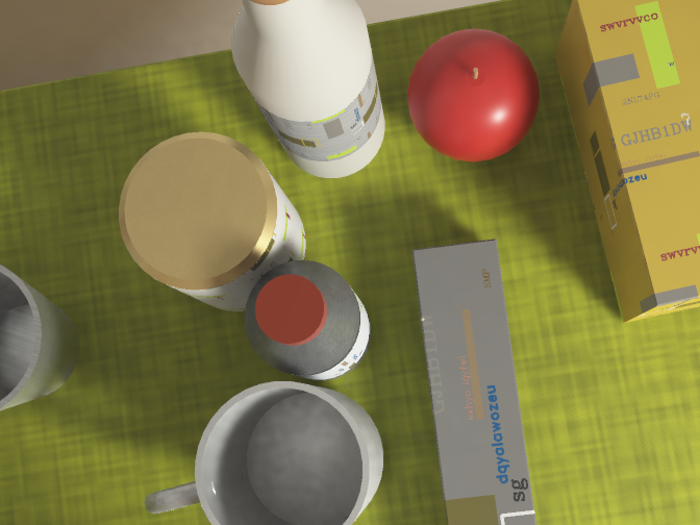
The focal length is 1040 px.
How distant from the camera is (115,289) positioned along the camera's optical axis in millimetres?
586

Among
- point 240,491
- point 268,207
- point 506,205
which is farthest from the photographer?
point 506,205

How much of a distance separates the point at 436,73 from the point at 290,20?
0.15m

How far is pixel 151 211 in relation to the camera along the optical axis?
476mm

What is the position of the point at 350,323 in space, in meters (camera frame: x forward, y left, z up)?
(0.478, 0.000, -0.028)

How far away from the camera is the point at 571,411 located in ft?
1.82

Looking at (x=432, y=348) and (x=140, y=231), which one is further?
(x=432, y=348)

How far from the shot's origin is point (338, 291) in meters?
0.48

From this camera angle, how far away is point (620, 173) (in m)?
0.48

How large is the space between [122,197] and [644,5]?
262 millimetres

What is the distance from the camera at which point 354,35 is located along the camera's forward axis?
437 mm

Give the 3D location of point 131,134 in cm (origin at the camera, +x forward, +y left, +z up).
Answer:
(59.8, 12.5, 7.3)

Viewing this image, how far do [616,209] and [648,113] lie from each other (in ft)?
0.17

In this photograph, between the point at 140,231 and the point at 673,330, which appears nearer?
the point at 140,231

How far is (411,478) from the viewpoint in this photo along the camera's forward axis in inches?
21.90

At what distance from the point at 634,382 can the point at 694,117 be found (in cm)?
15.0

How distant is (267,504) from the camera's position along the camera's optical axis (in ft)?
1.83

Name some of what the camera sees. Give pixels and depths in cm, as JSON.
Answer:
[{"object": "bottle", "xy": [307, 321], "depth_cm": 44.6}, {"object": "can", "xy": [207, 219], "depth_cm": 47.3}, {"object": "mug", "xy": [282, 459], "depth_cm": 56.0}]
